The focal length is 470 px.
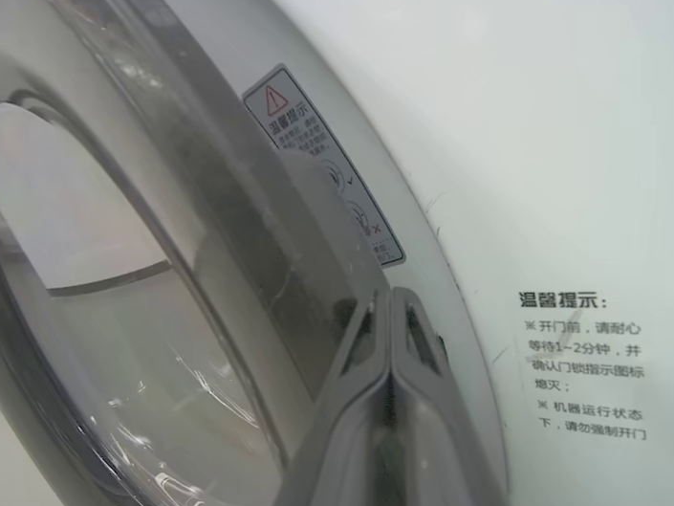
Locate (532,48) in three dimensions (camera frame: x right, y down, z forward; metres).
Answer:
(0.041, -0.043, 0.092)

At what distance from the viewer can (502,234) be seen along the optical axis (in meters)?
0.107

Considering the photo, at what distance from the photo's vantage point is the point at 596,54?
0.087 meters

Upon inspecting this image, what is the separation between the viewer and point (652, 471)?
0.110m

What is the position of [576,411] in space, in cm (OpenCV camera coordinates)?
(6.1, 4.0, 11.6)

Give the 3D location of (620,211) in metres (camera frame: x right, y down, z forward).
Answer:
(0.060, -0.009, 0.094)

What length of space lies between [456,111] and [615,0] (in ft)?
0.123

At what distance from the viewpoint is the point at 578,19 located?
86 millimetres

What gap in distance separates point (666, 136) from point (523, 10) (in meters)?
0.039

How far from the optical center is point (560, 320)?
0.107 metres

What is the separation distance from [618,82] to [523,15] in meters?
0.023

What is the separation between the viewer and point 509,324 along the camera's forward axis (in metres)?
0.117

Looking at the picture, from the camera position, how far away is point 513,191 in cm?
10.3

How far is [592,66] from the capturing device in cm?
8.8

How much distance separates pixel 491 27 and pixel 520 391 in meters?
0.091

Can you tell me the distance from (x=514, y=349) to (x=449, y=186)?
0.046 m

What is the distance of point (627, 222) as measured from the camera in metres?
0.094
